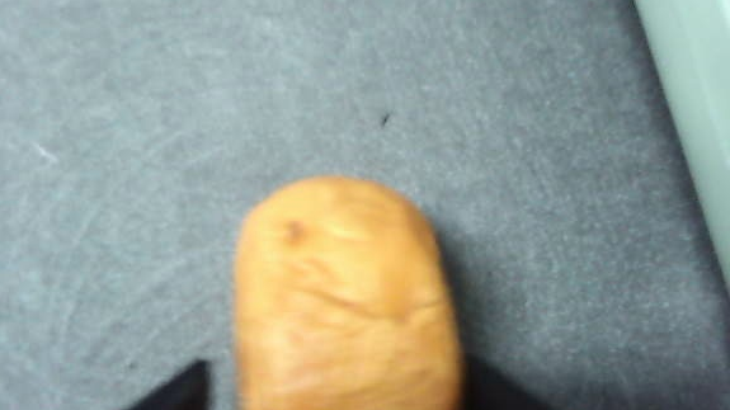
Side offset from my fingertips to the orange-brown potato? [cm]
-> right 0.2 cm
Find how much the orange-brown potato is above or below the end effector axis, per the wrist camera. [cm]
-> up 1.4 cm
